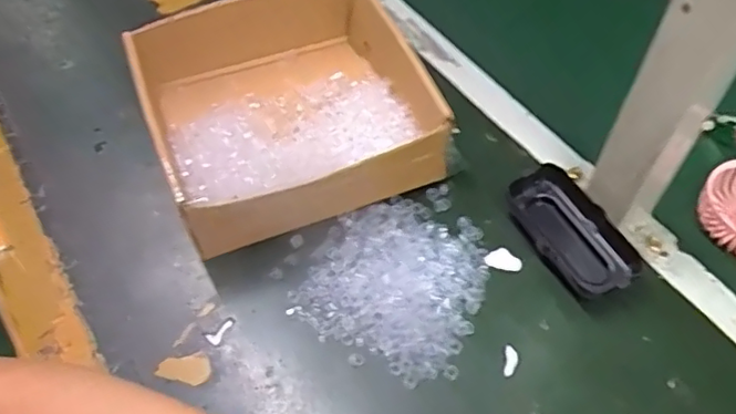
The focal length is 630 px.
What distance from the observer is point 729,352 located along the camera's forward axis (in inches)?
16.19

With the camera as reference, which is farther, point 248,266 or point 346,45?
point 346,45

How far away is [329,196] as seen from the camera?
1.485 feet

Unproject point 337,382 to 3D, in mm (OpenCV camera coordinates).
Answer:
(-20, 116, 416)

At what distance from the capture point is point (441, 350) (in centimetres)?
42.0

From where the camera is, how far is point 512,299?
1.458 ft

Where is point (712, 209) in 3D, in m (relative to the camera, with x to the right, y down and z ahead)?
(0.281, 0.002, 0.503)

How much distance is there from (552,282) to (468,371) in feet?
0.30

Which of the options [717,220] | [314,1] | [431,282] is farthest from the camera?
[314,1]

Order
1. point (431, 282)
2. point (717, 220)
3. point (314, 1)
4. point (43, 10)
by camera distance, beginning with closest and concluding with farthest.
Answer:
point (431, 282) < point (717, 220) < point (314, 1) < point (43, 10)

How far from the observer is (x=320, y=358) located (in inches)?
16.81

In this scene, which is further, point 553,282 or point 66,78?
point 66,78

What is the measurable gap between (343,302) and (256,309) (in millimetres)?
62

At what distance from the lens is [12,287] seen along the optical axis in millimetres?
463

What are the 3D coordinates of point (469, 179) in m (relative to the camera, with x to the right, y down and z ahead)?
(0.082, -0.022, 0.507)

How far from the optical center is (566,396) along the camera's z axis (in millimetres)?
407

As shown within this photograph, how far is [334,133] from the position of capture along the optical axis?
1.693ft

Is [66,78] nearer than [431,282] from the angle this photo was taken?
No

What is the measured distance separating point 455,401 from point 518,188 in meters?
0.17

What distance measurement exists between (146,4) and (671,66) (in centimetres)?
51.0

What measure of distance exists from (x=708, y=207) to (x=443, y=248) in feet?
0.76

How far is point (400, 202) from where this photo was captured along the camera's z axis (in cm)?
48.8

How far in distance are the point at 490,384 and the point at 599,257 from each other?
127mm
